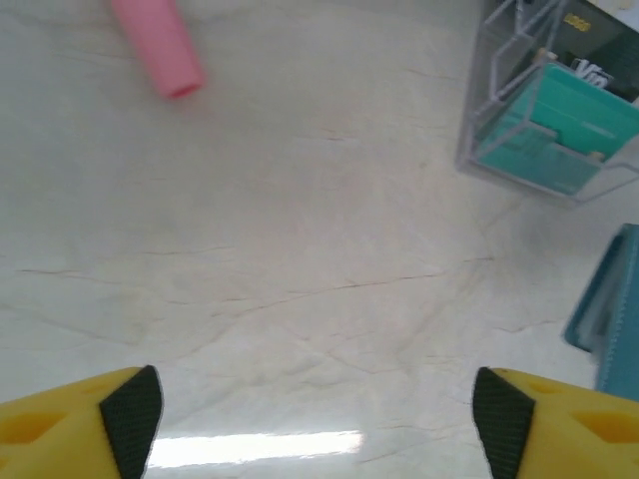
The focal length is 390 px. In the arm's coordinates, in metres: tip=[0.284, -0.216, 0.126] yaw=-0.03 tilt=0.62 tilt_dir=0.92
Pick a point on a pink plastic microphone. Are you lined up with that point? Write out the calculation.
Pink plastic microphone: at (152, 22)
Spot straight below the gripper: (232, 320)
Gap right in the picture: about -0.037 m
Gap up in the picture: about 0.127 m
Picture right, in the arm's axes = (cos(yaw), sin(yaw)) = (cos(-0.03), sin(-0.03)) = (1.000, -0.030)
Picture up, in the arm's axes = (-sin(yaw), cos(yaw)) = (0.030, 1.000)
Move = gap right * picture right + gap up * picture up = -0.037 * (1.000, -0.030) + 0.127 * (0.030, 1.000) = (-0.033, 0.128) m
New position = tip + move = (0.284, -0.216) + (-0.033, 0.128) = (0.251, -0.088) m
Length of the move = sqrt((-0.033)^2 + 0.128^2) = 0.132 m
Lined up (within 0.02 m)? 0.132 >= 0.02, so no
